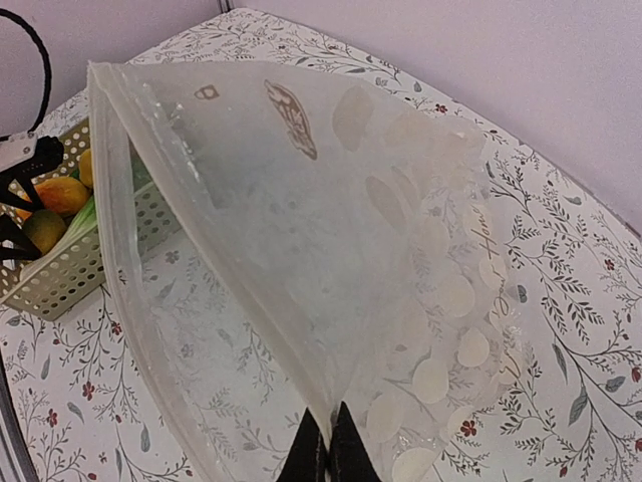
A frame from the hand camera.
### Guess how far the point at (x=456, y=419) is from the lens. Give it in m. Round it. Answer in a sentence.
The camera is separated from the point at (x=456, y=419) by 0.24 m.

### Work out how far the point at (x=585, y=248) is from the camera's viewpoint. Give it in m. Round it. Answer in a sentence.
The point at (x=585, y=248) sits 0.31 m from the camera.

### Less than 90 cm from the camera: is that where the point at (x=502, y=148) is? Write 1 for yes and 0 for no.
1

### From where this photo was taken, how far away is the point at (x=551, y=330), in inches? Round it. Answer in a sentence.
The point at (x=551, y=330) has a depth from the camera of 10 in.

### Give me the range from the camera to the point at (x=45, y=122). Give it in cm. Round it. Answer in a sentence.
In this image, the depth of the point at (x=45, y=122) is roughly 53 cm.

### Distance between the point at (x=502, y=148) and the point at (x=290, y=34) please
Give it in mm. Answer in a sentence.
The point at (x=502, y=148) and the point at (x=290, y=34) sit about 448 mm from each other.

